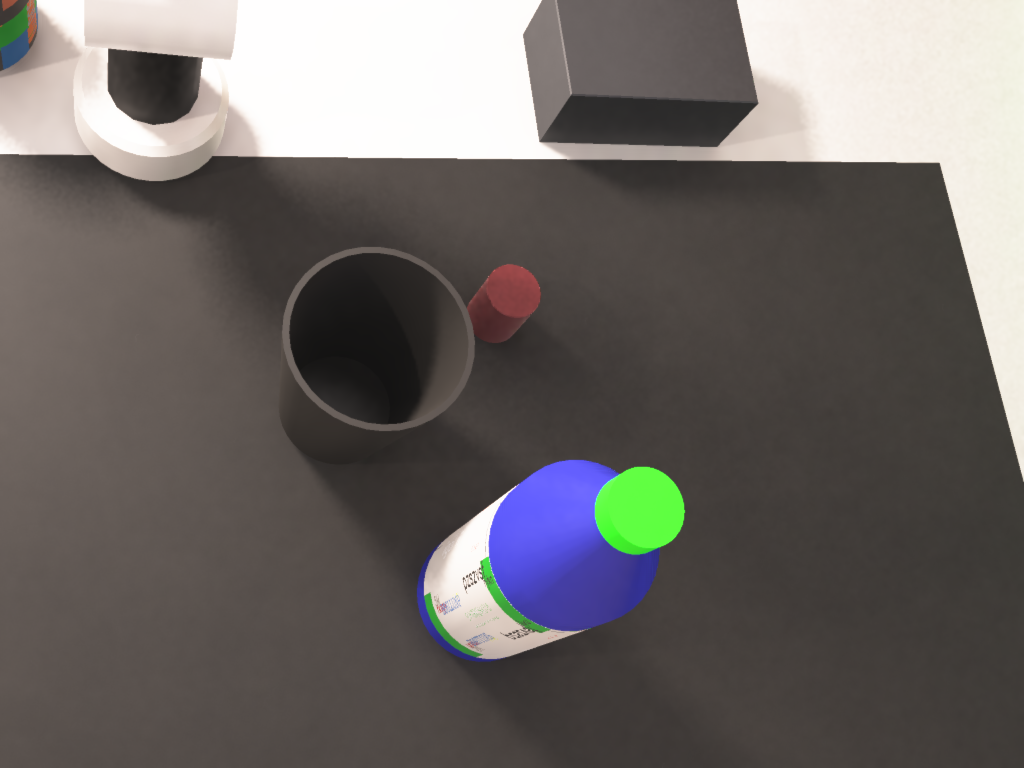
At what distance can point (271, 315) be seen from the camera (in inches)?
25.81

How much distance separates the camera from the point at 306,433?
594 millimetres

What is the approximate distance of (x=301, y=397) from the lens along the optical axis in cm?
54.5

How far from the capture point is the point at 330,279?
1.870 ft

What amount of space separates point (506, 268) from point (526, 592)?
0.221 m

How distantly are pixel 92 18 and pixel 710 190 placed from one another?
38.4 cm

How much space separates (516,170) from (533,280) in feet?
0.315

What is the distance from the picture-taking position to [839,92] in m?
0.823

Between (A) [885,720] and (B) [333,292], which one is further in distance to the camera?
(A) [885,720]

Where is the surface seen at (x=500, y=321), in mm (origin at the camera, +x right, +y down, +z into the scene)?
(-6, -33, 660)

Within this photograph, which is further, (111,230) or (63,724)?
(111,230)

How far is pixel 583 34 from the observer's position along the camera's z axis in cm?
70.4

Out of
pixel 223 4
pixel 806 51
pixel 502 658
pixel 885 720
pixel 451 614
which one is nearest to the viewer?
pixel 223 4

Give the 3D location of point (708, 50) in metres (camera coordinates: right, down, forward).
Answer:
(0.115, -0.195, 0.728)

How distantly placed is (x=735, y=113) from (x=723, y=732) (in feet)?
1.163

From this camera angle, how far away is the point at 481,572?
528 millimetres

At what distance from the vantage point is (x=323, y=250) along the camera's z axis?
0.676m
